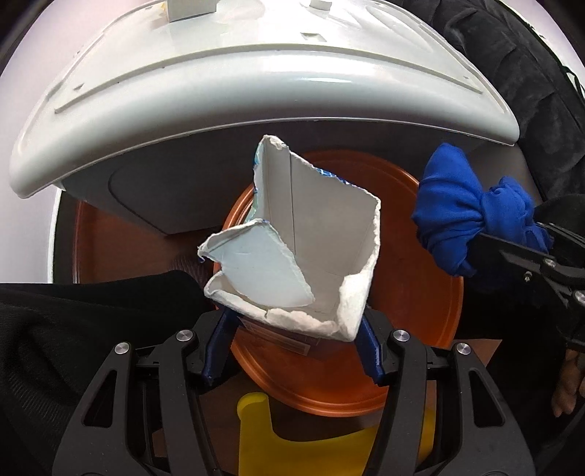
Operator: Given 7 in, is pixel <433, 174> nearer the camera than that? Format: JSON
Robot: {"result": true}
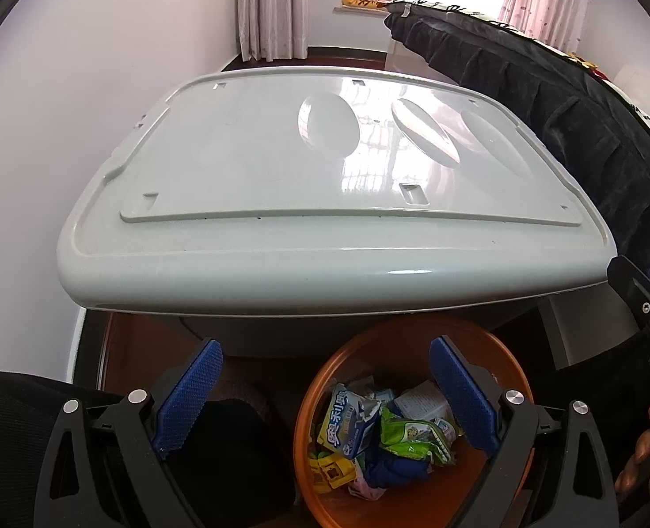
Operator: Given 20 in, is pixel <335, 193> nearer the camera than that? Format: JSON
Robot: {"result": true}
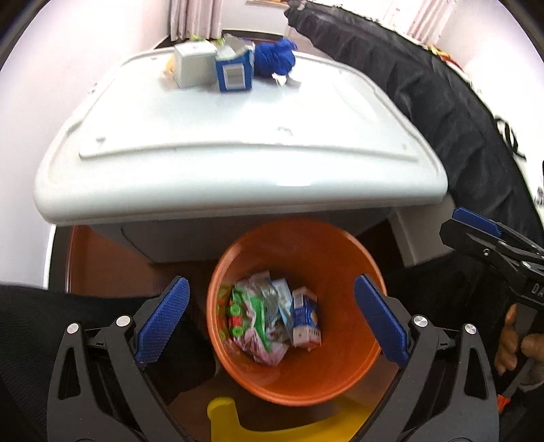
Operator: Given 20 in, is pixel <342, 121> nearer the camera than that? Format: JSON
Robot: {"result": true}
